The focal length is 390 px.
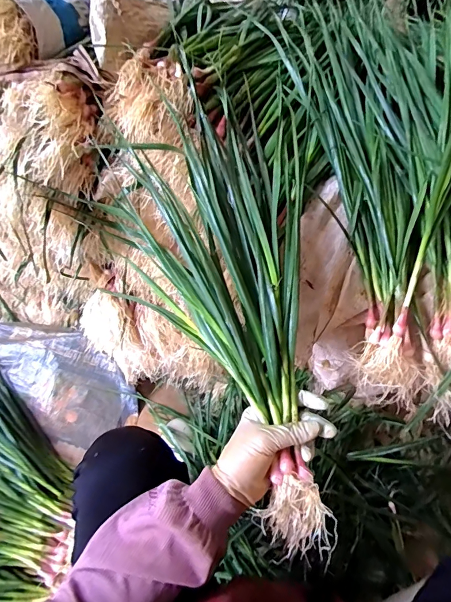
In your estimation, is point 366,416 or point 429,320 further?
point 366,416

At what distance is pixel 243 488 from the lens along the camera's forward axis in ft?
1.243

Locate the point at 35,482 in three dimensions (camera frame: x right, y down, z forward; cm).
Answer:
(-34.9, 33.3, 70.9)

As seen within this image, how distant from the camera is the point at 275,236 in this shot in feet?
1.565

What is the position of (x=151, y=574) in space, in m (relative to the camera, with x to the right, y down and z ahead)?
(-0.069, 0.254, 0.359)

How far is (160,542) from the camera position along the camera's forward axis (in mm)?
366

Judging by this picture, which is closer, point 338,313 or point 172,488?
point 172,488

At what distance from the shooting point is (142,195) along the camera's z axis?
545 mm

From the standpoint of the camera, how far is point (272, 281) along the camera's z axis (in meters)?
0.448

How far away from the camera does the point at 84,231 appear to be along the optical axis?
0.592 meters

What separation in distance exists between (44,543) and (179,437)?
0.286 meters

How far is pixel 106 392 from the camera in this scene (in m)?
0.889

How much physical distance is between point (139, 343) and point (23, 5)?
0.522 m

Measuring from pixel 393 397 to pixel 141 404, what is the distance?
58.4 cm

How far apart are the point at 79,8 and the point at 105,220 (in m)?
0.327

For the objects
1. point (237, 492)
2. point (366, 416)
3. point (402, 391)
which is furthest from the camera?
point (366, 416)

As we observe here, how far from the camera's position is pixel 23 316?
971 millimetres

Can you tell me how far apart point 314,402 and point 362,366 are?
0.093m

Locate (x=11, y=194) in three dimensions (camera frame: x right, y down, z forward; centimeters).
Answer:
(-30.4, -15.2, 55.0)

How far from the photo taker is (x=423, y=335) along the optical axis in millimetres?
486

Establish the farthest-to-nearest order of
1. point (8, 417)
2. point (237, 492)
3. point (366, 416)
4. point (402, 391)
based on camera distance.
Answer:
point (8, 417)
point (366, 416)
point (402, 391)
point (237, 492)

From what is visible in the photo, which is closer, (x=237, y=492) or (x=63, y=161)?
(x=237, y=492)

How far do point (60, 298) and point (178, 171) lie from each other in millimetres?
518
